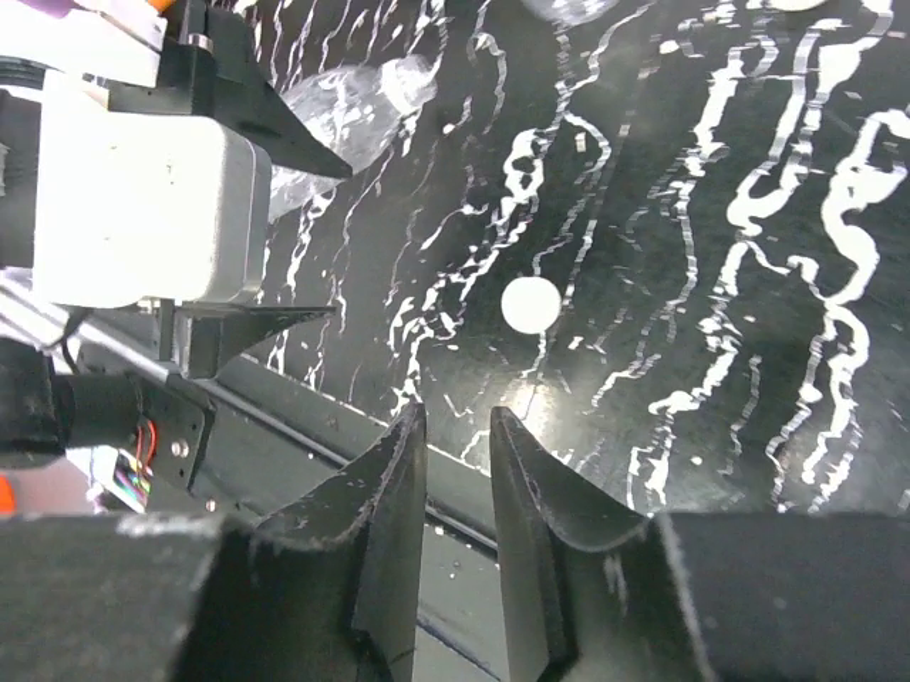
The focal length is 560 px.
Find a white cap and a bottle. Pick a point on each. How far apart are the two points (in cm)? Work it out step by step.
White cap: pixel (405, 78), depth ≈ 37.3 cm
Bottle: pixel (351, 107), depth ≈ 37.6 cm
Gap across the image ≈ 4.1 cm
Depth gap = 37.6 − 37.3 = 0.3 cm
Total distance = √(gap across the image² + depth gap²) = √(4.1² + 0.3²) = 4.1 cm
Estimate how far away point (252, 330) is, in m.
0.227
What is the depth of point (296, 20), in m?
0.434
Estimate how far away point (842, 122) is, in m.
0.256
